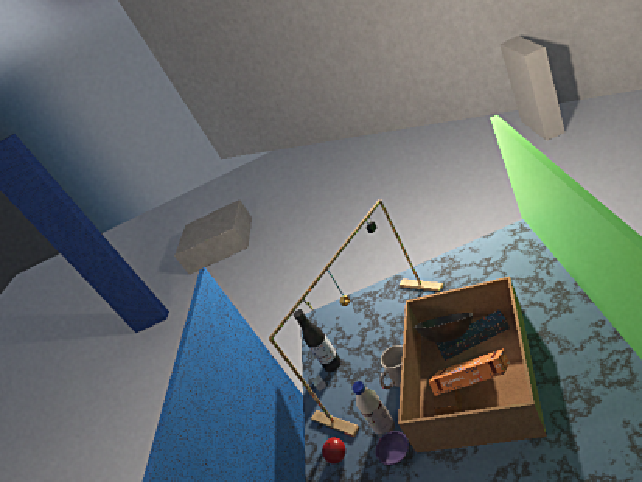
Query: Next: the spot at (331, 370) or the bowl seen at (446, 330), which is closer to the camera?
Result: the bowl seen at (446, 330)
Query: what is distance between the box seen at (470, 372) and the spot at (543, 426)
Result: 0.6ft
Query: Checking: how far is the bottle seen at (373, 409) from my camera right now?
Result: 4.0ft
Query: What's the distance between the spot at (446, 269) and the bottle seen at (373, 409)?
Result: 2.0ft
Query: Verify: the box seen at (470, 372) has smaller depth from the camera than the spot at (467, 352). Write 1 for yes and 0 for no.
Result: 1
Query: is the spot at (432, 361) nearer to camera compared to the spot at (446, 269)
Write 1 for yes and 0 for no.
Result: 1
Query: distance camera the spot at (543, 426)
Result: 3.4ft
